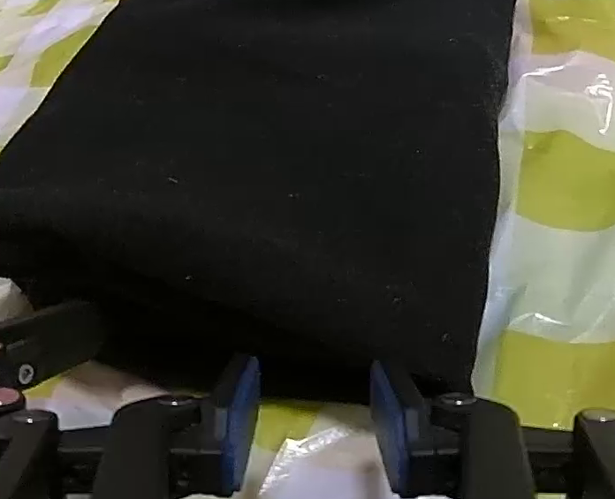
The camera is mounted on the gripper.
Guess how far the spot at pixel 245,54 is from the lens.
approximately 11.5 inches
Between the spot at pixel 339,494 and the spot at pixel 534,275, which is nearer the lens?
the spot at pixel 339,494
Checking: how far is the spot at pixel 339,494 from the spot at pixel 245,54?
approximately 7.7 inches
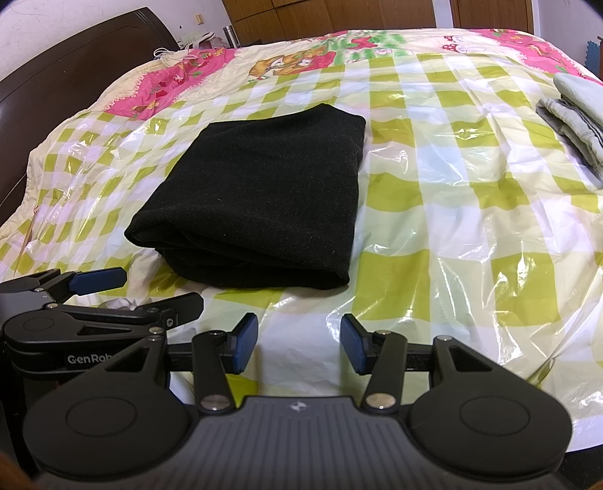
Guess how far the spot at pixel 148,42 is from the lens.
approximately 41.5 inches
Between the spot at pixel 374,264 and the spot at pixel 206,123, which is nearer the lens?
the spot at pixel 374,264
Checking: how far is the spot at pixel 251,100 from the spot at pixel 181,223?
approximately 18.4 inches
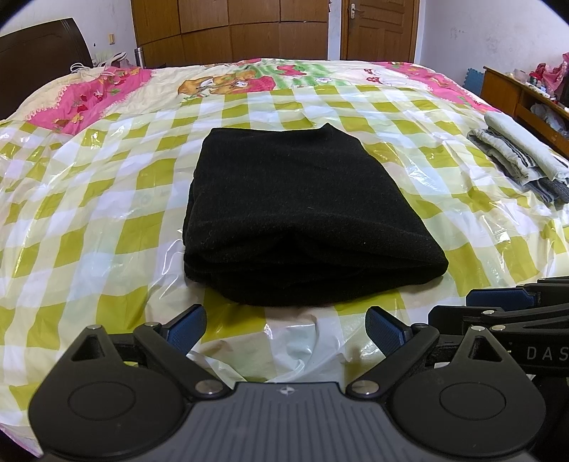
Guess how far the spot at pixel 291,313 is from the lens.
approximately 7.7 inches
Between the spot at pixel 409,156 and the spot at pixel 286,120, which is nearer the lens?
the spot at pixel 409,156
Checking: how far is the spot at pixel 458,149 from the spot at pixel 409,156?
approximately 4.7 inches
